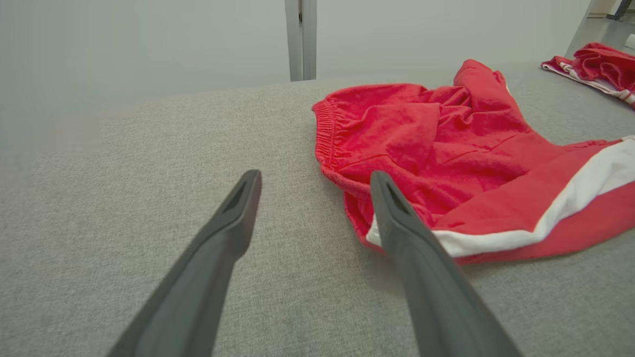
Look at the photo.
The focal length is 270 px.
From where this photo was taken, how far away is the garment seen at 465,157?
0.226 metres

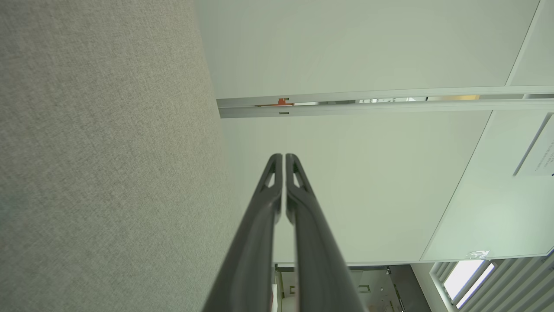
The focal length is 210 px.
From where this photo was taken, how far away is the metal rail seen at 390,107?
0.725 metres

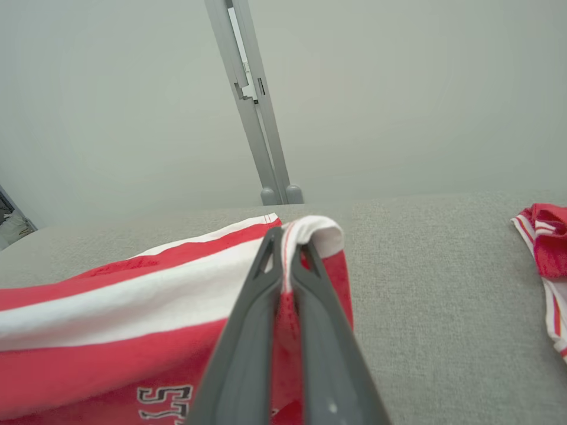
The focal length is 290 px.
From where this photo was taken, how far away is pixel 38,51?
0.679 metres

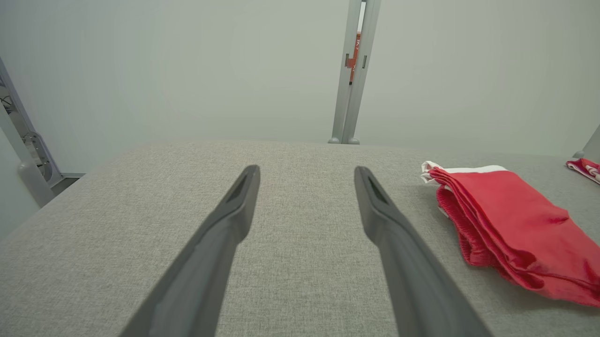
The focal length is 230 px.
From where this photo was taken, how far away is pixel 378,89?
0.696 metres

